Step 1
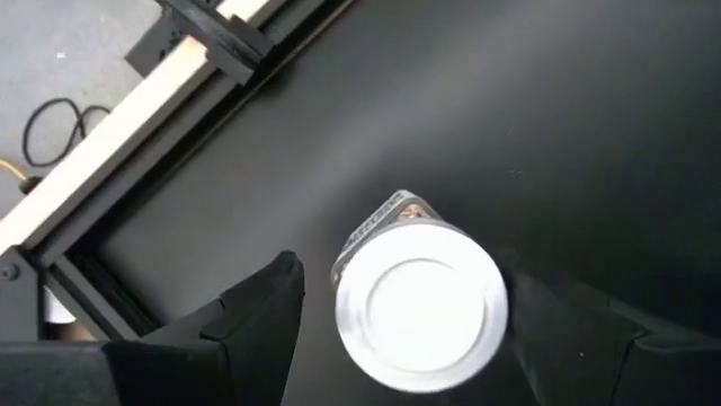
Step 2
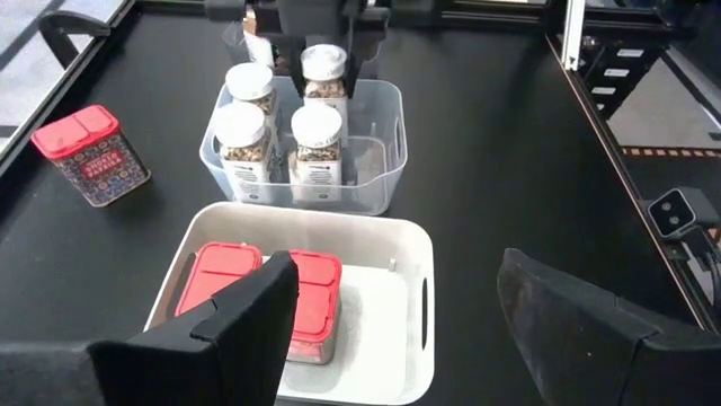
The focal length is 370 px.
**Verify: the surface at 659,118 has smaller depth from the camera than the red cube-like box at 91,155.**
No.

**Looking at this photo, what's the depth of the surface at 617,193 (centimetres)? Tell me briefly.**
44.4 centimeters.

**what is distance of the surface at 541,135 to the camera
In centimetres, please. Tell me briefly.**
Roughly 49.8 centimeters.

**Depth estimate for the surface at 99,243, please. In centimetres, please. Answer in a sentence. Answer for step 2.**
I'd say 36.6 centimeters.

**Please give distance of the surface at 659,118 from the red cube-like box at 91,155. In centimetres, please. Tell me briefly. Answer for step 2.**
approx 239.7 centimeters

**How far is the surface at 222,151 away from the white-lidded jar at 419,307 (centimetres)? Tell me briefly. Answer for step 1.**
14.8 centimeters or so.

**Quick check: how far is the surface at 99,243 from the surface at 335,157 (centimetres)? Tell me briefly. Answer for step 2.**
approx 25.6 centimeters

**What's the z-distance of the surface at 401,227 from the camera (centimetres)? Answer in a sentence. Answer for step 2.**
The surface at 401,227 sits about 30.5 centimeters away.

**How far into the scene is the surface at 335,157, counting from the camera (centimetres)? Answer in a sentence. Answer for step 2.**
The surface at 335,157 sits about 34.1 centimeters away.

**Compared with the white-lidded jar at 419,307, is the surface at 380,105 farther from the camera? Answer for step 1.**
Yes.

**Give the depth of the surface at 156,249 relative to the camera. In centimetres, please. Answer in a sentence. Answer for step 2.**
It's roughly 36.6 centimeters from the lens.

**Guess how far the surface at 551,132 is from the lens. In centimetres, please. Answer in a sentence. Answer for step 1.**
The camera is 18.7 centimeters from the surface at 551,132.

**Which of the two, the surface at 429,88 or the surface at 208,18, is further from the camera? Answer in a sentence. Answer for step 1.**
The surface at 429,88 is the more distant one.

